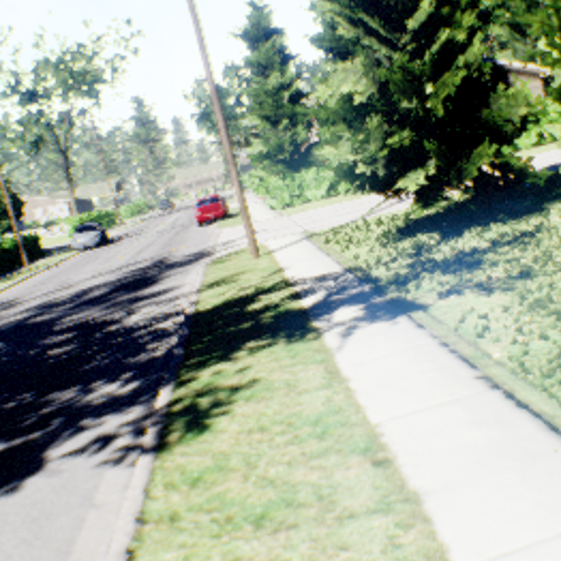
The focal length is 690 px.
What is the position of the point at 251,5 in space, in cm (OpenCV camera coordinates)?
(-154, -1629, 3978)

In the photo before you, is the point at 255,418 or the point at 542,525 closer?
the point at 542,525

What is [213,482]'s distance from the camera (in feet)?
18.7

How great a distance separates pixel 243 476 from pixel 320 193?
33.9 meters

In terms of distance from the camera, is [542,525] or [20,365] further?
[20,365]

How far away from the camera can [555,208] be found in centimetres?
1522

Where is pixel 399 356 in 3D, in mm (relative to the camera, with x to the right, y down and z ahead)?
(1344, 817, 7512)

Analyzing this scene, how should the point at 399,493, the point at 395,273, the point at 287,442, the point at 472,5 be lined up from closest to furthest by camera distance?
the point at 399,493 < the point at 287,442 < the point at 395,273 < the point at 472,5

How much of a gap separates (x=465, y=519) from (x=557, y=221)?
10822 millimetres

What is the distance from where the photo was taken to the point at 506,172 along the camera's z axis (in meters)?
15.1

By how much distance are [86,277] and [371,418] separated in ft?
74.6

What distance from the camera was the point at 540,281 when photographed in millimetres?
9176

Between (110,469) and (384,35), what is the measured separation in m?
10.7

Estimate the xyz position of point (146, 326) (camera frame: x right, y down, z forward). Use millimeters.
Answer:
(-2514, 844, 13886)

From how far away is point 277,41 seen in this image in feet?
132

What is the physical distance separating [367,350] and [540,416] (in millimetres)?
3067

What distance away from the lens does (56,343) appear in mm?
14497

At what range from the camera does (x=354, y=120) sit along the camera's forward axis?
15313mm

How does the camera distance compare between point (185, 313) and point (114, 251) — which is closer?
point (185, 313)

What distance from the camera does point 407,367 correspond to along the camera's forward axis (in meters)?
7.09

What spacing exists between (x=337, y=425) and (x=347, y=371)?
143 centimetres

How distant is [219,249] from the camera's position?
24.9 meters

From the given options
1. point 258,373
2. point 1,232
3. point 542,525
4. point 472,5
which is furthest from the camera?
point 1,232
